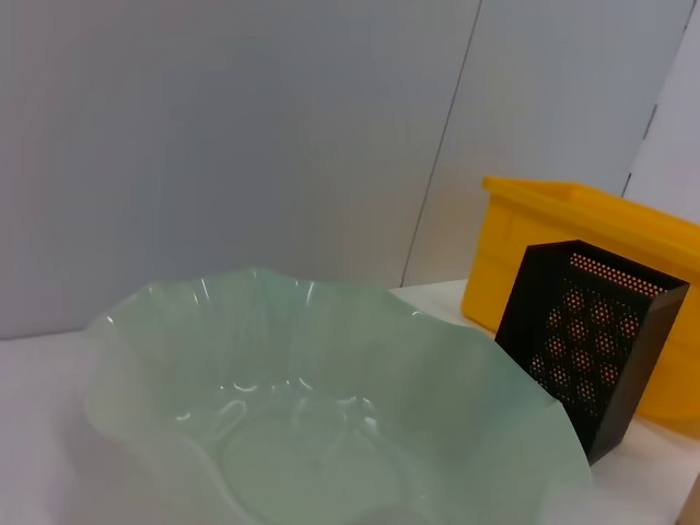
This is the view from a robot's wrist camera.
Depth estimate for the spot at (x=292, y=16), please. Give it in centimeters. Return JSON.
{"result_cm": 40.0}
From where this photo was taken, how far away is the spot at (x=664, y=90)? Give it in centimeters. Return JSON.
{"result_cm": 79.6}
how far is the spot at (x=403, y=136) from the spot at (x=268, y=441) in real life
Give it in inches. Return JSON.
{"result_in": 10.8}
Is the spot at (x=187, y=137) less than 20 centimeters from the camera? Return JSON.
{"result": false}
